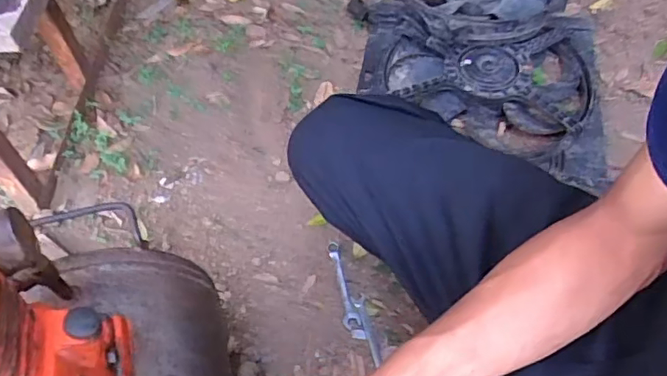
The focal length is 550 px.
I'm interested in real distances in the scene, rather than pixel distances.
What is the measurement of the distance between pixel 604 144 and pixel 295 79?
1.927 feet

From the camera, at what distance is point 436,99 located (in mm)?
1017

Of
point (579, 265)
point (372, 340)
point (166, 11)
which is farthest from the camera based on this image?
point (166, 11)

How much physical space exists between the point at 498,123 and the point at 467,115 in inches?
2.24

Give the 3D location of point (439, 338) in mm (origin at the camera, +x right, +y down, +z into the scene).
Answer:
(75, 106, 387)

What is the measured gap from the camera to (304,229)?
91.3 cm

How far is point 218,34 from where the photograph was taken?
1.20m

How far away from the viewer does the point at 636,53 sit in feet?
3.56

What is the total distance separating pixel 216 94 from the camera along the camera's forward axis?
109.4 centimetres

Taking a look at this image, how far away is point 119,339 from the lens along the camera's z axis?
19.22 inches

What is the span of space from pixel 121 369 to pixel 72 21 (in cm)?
103.7

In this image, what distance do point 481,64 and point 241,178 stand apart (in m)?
0.48

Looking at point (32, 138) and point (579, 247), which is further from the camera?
point (32, 138)

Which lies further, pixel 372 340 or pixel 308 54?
pixel 308 54

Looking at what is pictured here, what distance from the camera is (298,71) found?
3.646 ft

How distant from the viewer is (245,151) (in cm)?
101.6

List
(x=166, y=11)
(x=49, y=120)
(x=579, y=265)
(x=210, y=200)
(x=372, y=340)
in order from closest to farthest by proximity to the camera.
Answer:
(x=579, y=265) → (x=372, y=340) → (x=210, y=200) → (x=49, y=120) → (x=166, y=11)

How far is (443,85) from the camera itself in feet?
3.24

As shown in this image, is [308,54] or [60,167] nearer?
[60,167]

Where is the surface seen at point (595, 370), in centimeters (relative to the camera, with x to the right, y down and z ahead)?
(20.9, 14.5, 43.5)

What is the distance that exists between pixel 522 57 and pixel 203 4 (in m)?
0.73

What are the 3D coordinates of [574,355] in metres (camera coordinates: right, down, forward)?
(0.197, 0.137, 0.446)

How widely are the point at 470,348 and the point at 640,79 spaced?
86.9cm
